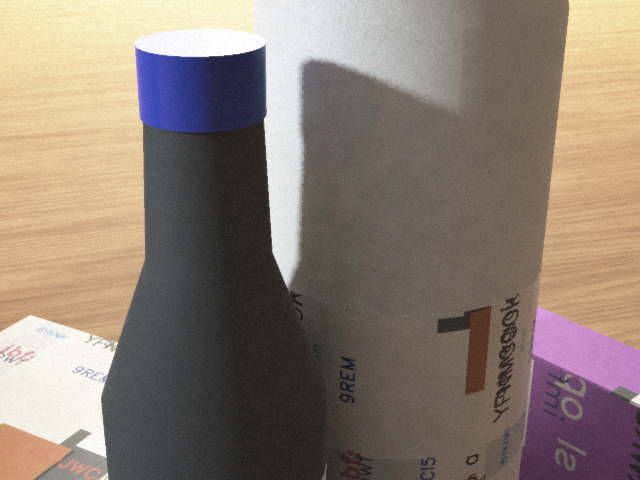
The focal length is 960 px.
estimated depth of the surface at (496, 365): 0.278 m
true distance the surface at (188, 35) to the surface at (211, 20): 1.293 m
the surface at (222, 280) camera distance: 0.228 m
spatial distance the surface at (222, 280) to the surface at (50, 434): 0.255 m
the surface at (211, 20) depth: 1.481 m
